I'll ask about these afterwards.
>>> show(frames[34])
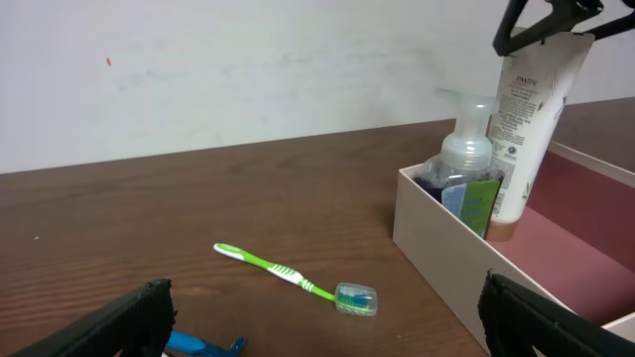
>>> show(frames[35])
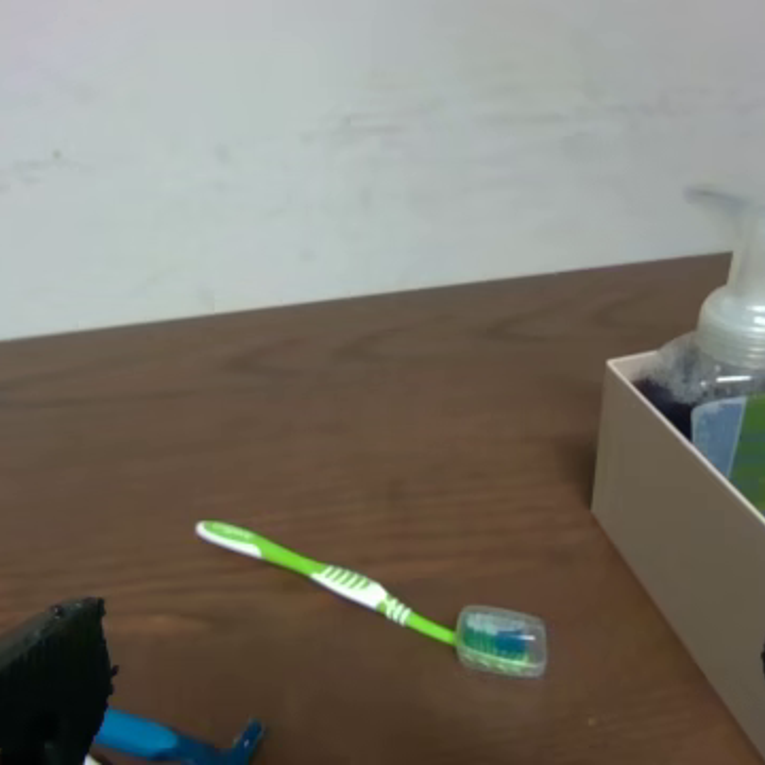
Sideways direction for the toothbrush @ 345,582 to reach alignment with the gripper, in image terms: right.
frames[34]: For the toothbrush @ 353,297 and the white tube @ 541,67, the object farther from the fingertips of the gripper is the white tube.
